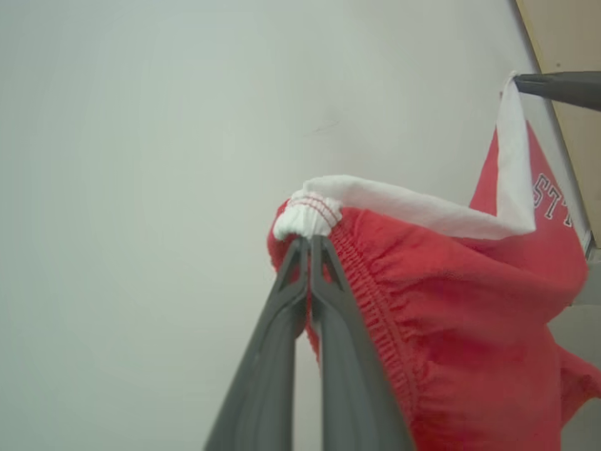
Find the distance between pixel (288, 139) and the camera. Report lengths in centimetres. 49.4 centimetres.
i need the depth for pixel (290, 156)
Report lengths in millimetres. Estimated at 488 millimetres.
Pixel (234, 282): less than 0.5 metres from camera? Yes
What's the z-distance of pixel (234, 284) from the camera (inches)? I'd estimate 16.0 inches.
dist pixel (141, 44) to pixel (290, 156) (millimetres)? Estimated: 243 millimetres.
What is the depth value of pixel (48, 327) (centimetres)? It's roughly 29.4 centimetres from the lens.
